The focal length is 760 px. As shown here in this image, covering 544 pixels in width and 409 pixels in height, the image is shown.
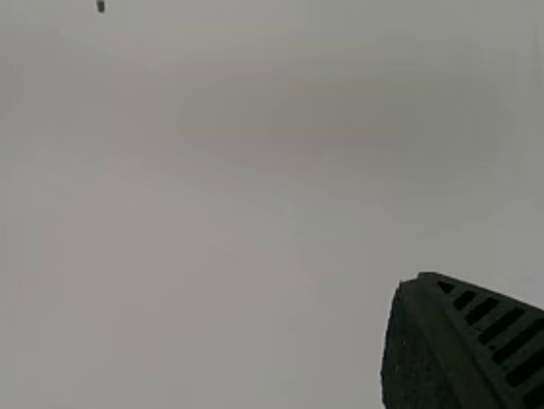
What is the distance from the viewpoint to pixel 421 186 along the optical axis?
38.7 cm

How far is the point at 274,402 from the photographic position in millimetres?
340

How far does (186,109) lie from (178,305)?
9.6 cm

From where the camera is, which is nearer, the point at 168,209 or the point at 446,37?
the point at 168,209

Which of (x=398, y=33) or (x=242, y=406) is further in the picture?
(x=398, y=33)

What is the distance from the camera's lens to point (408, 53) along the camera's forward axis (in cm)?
40.6

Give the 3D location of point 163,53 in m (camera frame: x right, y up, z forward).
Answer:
(-0.054, 0.075, 0.371)

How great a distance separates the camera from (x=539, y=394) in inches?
3.51

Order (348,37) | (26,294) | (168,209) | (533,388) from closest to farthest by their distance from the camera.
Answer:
(533,388), (26,294), (168,209), (348,37)

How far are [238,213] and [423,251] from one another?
9.3cm

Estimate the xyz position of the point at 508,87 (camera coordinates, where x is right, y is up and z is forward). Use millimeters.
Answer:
(121, 61, 415)

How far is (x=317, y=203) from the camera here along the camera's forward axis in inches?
14.60

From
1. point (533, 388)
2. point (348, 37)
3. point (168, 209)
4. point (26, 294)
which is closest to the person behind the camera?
point (533, 388)

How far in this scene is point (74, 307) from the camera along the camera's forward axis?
32.8 cm

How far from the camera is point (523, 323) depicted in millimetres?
99

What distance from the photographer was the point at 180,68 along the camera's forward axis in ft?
1.219

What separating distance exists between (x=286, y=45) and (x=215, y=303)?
138mm

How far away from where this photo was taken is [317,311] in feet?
1.171

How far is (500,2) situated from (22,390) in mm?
319

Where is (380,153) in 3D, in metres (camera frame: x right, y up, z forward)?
(0.053, 0.025, 0.387)

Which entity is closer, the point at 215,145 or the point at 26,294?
the point at 26,294

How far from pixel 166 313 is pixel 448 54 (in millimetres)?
202

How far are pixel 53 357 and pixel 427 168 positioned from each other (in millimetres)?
205
